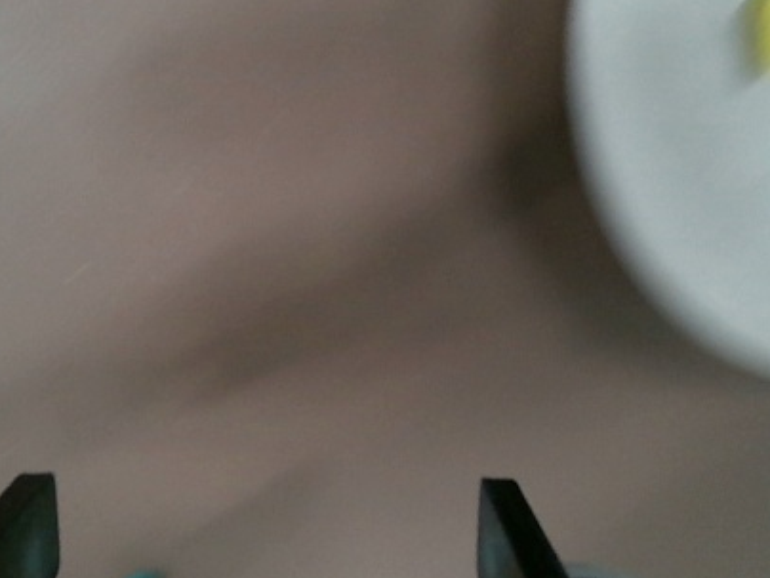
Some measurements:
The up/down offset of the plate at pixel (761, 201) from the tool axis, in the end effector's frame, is 62 millimetres up.
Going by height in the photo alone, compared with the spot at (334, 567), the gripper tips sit higher.
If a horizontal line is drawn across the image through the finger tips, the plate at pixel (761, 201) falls above it.
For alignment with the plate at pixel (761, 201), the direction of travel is right.
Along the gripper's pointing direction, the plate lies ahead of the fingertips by 52 millimetres.
